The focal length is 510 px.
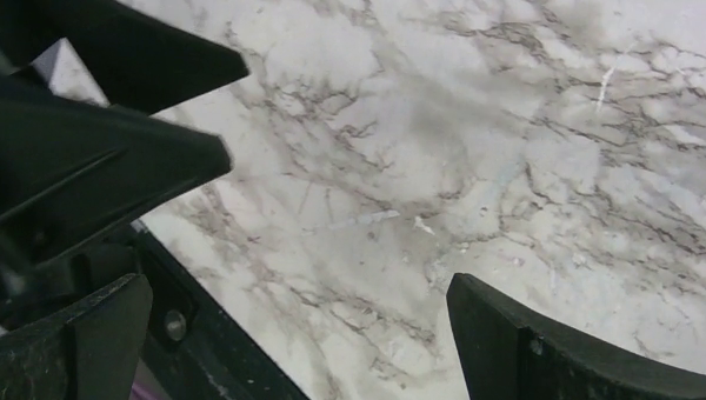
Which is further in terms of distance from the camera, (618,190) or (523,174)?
(523,174)

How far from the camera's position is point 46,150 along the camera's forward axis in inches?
6.40

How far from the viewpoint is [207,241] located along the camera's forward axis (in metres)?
0.46

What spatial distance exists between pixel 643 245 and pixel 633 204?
0.02 metres

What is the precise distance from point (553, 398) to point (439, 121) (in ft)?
0.88

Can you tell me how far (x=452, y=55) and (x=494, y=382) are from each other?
0.26m

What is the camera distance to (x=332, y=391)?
0.40m

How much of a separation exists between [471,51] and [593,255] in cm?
14.3

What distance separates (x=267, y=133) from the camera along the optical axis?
1.375ft

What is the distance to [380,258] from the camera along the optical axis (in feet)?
1.21

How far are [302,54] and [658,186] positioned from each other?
25.4cm

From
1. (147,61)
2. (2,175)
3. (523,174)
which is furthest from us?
(523,174)

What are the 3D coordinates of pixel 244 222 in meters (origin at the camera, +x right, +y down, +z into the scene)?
(-0.095, 0.020, 0.438)

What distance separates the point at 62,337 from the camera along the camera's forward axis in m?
0.09

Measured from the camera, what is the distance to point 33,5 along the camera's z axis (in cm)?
22.7

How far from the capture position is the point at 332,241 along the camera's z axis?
38.9 centimetres

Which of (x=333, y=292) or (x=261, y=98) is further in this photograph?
(x=261, y=98)

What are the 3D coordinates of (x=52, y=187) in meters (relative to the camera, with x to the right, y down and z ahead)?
(-0.103, -0.004, 0.167)

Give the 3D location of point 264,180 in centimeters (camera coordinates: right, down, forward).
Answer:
(-7.5, -1.6, 42.4)

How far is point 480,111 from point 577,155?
63mm

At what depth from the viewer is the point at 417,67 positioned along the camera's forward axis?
347mm

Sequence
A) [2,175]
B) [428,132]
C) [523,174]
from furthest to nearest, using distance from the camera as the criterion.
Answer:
[428,132] → [523,174] → [2,175]

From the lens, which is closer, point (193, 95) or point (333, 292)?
point (193, 95)
